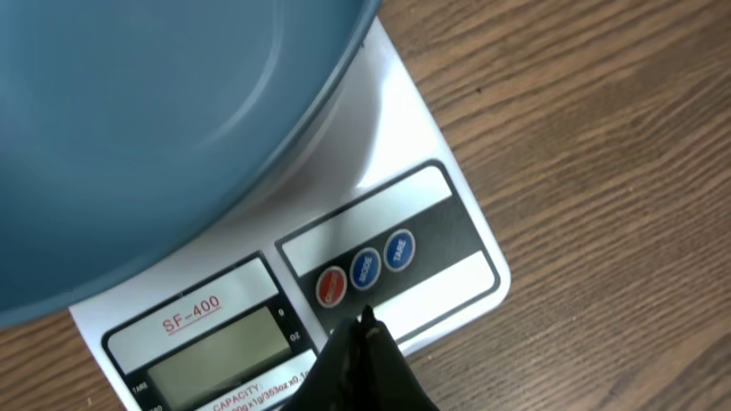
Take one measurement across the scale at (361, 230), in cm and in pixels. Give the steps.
True size ≈ 15.2 cm
Edges: (92, 354), (451, 155)
Size in pixels = √((451 - 92)² + (354 - 155)²) = 410 px
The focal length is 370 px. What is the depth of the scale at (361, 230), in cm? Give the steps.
Depth = focal length · true size / size in pixels = 370 · 15.2 / 410 = 13.7 cm
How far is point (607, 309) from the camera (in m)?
0.15
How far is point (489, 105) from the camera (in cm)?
15.9
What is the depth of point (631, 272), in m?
0.15
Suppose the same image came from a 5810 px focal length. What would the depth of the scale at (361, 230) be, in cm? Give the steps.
Depth = focal length · true size / size in pixels = 5810 · 15.2 / 410 = 215.4 cm
